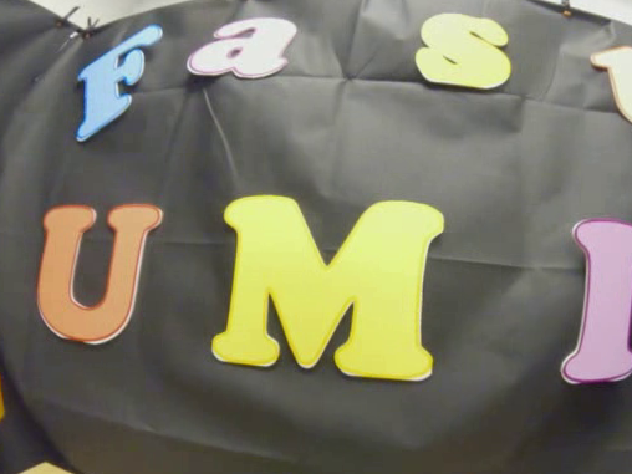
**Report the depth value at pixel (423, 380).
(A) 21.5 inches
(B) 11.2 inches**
A

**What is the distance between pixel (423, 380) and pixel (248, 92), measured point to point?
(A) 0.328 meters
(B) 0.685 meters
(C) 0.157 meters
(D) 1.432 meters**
B

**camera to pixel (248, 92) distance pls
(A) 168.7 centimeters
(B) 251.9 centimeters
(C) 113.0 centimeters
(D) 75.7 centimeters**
D

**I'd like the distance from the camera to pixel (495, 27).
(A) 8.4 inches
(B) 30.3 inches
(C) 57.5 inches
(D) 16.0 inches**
B

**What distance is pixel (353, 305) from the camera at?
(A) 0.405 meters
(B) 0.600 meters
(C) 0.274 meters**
B

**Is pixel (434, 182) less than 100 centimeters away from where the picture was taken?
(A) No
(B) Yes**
B

